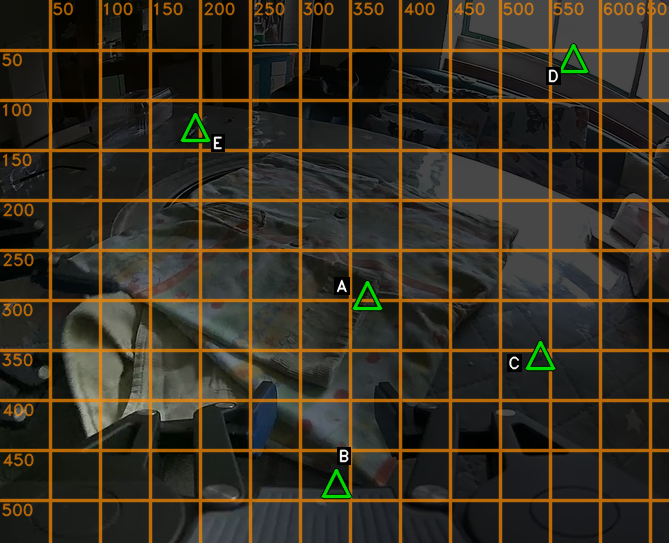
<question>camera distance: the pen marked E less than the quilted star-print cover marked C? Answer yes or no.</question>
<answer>no</answer>
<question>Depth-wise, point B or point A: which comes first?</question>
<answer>point B</answer>
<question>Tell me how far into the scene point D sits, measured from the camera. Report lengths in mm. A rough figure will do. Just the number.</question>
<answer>1834</answer>
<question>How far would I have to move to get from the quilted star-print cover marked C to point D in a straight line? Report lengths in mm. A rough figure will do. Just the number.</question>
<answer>2827</answer>
